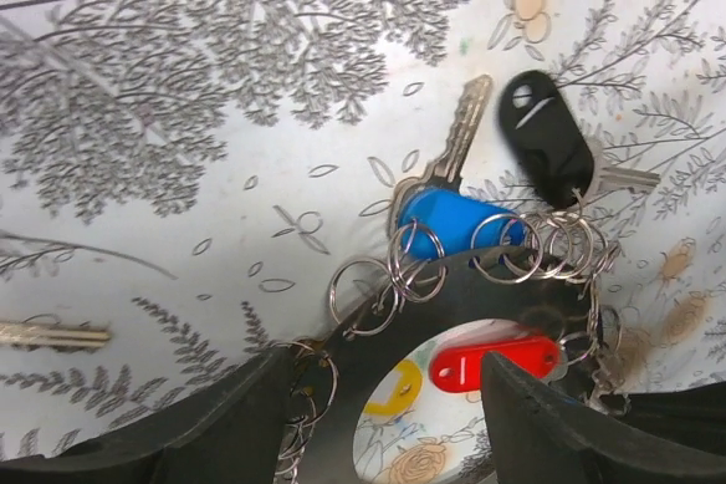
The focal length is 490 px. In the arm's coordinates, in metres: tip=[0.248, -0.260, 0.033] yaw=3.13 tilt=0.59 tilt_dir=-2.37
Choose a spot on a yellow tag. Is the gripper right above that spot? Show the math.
Yellow tag: at (404, 395)
Going straight down, the gripper lands at: (370, 345)
Offset right in the picture ≈ 0.016 m
Offset up in the picture ≈ -0.030 m
Picture right, in the arm's axes = (cos(yaw), sin(yaw)) = (cos(3.13), sin(3.13)) = (-1.000, 0.012)
Picture up, in the arm's axes = (-sin(yaw), cos(yaw)) = (-0.012, -1.000)
Move = offset right · picture right + offset up · picture up = 0.016 · (-1.000, 0.012) + (-0.030) · (-0.012, -1.000) = (-0.016, 0.030) m
Goal = tip + move = (0.248, -0.260) + (-0.016, 0.030) = (0.232, -0.230) m
Length of the move = √((-0.016)² + 0.030²) = 0.034 m
Lined up (within 0.02 m)? 0.034 ≥ 0.02, so no
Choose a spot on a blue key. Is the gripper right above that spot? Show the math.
Blue key: at (451, 214)
Going straight down, the gripper lands at: (370, 345)
Offset right in the picture ≈ 0.028 m
Offset up in the picture ≈ 0.040 m
Picture right, in the arm's axes = (cos(yaw), sin(yaw)) = (cos(3.13), sin(3.13)) = (-1.000, 0.012)
Picture up, in the arm's axes = (-sin(yaw), cos(yaw)) = (-0.012, -1.000)
Move = offset right · picture right + offset up · picture up = 0.028 · (-1.000, 0.012) + 0.040 · (-0.012, -1.000) = (-0.028, -0.040) m
Goal = tip + move = (0.248, -0.260) + (-0.028, -0.040) = (0.220, -0.300) m
Length of the move = √((-0.028)² + (-0.040)²) = 0.049 m
Lined up (within 0.02 m)? 0.049 ≥ 0.02, so no
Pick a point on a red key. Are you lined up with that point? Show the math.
Red key: at (454, 367)
Going straight down, the gripper lands at: (370, 345)
Offset right in the picture ≈ 0.034 m
Offset up in the picture ≈ -0.020 m
Picture right, in the arm's axes = (cos(yaw), sin(yaw)) = (cos(3.13), sin(3.13)) = (-1.000, 0.012)
Picture up, in the arm's axes = (-sin(yaw), cos(yaw)) = (-0.012, -1.000)
Move = offset right · picture right + offset up · picture up = 0.034 · (-1.000, 0.012) + (-0.020) · (-0.012, -1.000) = (-0.034, 0.020) m
Goal = tip + move = (0.248, -0.260) + (-0.034, 0.020) = (0.214, -0.240) m
Length of the move = √((-0.034)² + 0.020²) = 0.039 m
Lined up (within 0.02 m)? 0.039 ≥ 0.02, so no
